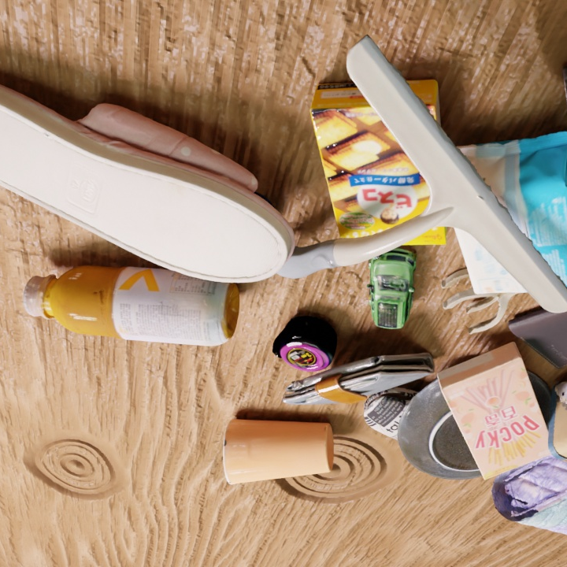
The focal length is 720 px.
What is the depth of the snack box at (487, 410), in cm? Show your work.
Edges: (475, 357), (519, 466)
Real size ≈ 12.1 cm
Apparent size = √((519 - 475)² + (466 - 357)²) = 118 px
Depth = focal length × real size / apparent size = 720 × 12.1 / 118 = 73.8 cm
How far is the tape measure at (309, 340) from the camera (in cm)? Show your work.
Edges: (273, 343), (336, 343)
Real size ≈ 6.4 cm
Apparent size = 336 - 273 = 63 px
Depth = focal length × real size / apparent size = 720 × 6.4 / 63 = 73.1 cm
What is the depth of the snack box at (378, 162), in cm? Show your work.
Edges: (350, 82), (350, 237)
Real size ≈ 11.6 cm
Apparent size = 237 - 82 = 155 px
Depth = focal length × real size / apparent size = 720 × 11.6 / 155 = 53.9 cm
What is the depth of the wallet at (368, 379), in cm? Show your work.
Edges: (282, 402), (433, 360)
Real size ≈ 16.1 cm
Apparent size = √((433 - 282)² + (402 - 360)²) = 157 px
Depth = focal length × real size / apparent size = 720 × 16.1 / 157 = 73.8 cm
